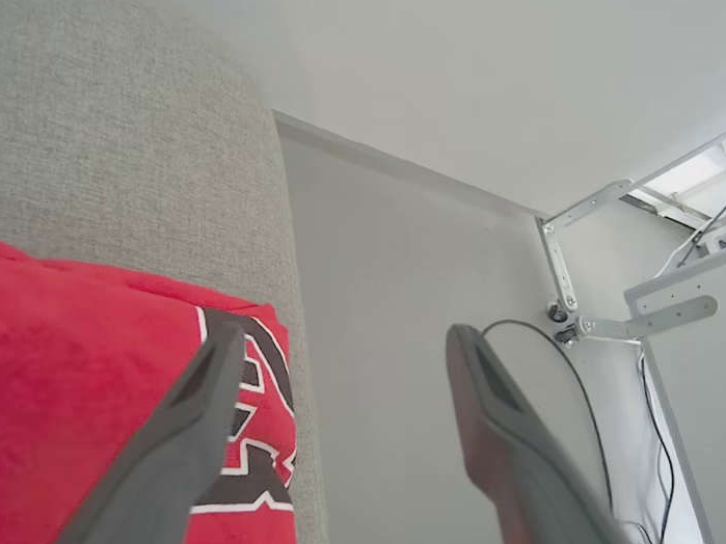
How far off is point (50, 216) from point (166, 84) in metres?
0.138

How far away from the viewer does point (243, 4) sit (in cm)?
58.3

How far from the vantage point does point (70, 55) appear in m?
0.271

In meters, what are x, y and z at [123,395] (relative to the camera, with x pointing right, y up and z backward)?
(-0.084, -0.043, -0.175)

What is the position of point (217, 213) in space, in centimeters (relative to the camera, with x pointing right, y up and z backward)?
(-8.4, 3.3, -29.0)

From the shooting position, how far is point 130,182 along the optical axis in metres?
0.261

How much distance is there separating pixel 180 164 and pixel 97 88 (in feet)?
0.200

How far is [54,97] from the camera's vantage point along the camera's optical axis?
0.825 ft

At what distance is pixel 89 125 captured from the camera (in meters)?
0.260

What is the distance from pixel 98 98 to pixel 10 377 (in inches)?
6.99

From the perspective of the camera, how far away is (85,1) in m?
0.297

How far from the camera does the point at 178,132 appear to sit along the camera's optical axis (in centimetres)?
30.3

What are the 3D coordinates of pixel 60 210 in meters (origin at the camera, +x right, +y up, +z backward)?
(-0.139, 0.028, -0.226)

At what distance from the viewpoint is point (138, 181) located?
0.868 ft

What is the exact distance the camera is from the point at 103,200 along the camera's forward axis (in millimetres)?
244
